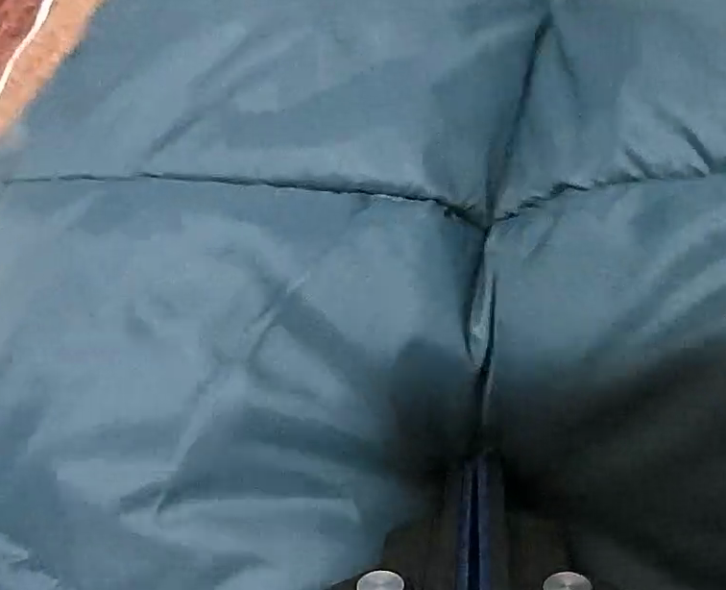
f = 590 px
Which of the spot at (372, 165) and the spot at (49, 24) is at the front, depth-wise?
The spot at (372, 165).
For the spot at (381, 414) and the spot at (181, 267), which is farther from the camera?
The spot at (181, 267).
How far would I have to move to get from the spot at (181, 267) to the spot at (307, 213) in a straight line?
About 3.2 cm.
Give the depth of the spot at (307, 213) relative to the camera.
About 12.9 cm.
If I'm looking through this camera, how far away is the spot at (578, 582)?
About 7.1 cm.
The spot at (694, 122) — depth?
About 10.6 cm.
